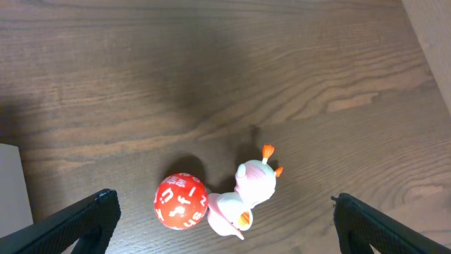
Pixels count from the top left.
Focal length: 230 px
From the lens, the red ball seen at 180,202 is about 9.7 inches away.
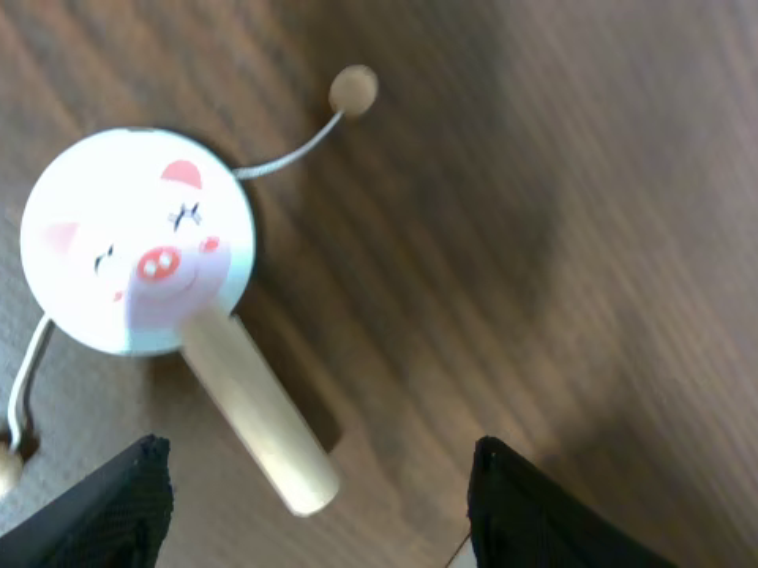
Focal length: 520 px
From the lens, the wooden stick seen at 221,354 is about 4.8 inches away.
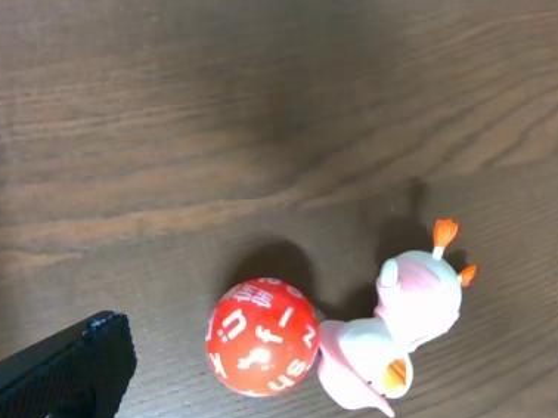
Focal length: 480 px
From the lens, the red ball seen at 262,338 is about 9.7 inches away.
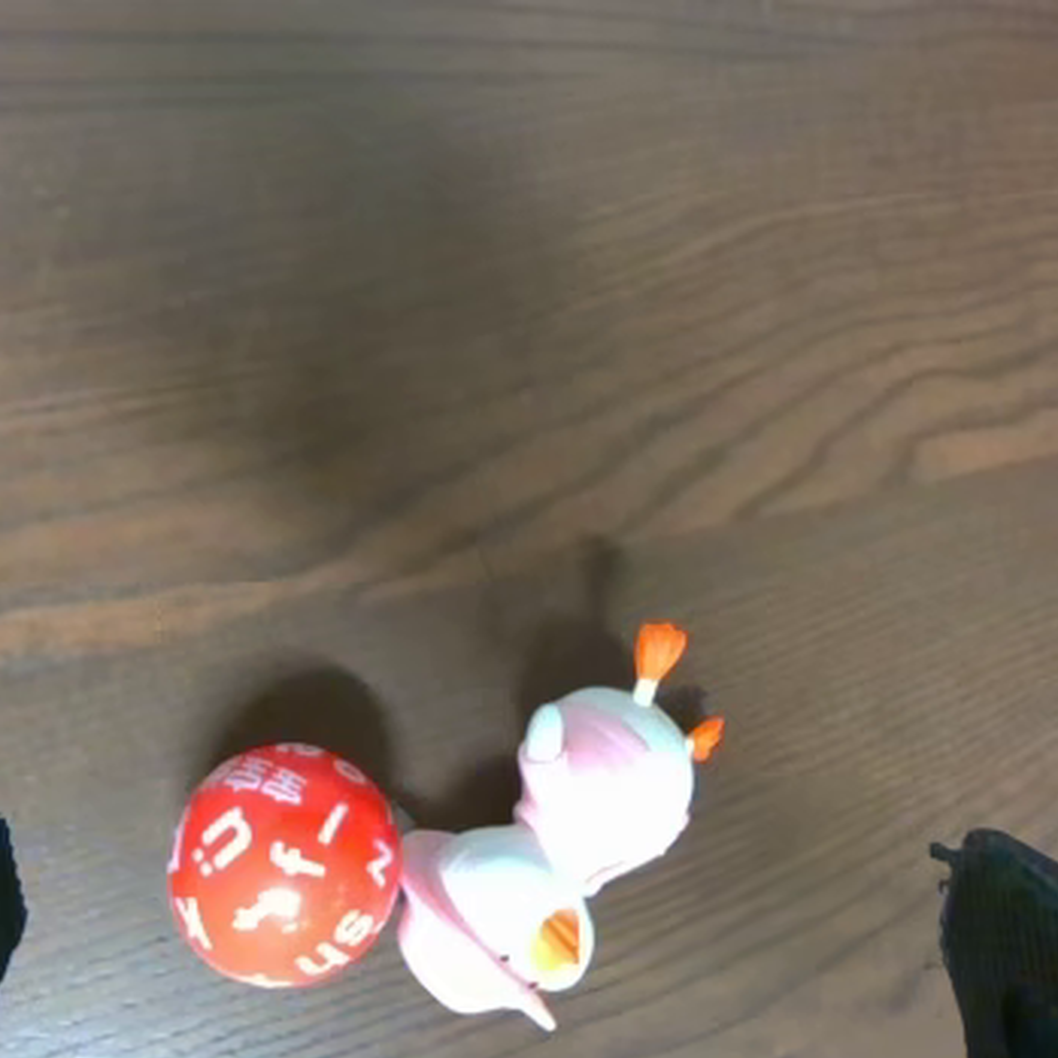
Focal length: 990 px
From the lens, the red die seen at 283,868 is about 9.7 inches away.
